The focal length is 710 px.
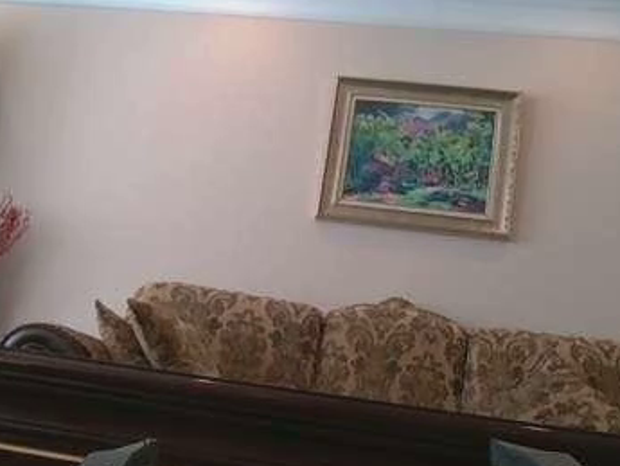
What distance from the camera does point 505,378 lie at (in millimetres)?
2401

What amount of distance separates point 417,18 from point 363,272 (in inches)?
46.83

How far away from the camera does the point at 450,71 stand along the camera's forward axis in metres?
3.156

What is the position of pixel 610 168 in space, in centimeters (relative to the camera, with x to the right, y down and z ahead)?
(123.6, -26.3, 295.7)

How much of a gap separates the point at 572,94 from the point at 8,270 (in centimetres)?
256.0

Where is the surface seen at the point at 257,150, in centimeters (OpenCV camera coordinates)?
(-23.2, -35.8, 312.2)

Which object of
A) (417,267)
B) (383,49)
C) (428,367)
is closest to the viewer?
(428,367)

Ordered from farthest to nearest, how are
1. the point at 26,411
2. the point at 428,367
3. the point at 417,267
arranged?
1. the point at 417,267
2. the point at 428,367
3. the point at 26,411

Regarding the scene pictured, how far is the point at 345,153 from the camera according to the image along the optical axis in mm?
3073

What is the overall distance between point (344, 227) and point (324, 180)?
0.737 ft

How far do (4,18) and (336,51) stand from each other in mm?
1634

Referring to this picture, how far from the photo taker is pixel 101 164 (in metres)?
3.169

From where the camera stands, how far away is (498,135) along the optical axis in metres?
3.028

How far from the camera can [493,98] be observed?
3.072 m

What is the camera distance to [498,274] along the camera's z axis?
2867mm

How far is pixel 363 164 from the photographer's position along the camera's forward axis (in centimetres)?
305.2

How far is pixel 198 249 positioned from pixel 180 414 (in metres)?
2.308

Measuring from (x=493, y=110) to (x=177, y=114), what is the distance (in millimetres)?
1387

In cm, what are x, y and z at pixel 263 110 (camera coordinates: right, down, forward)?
(-21.1, -53.8, 317.6)

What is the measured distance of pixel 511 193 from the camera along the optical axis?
9.654 ft

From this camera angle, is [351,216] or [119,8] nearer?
[351,216]

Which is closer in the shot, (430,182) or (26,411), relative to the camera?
(26,411)
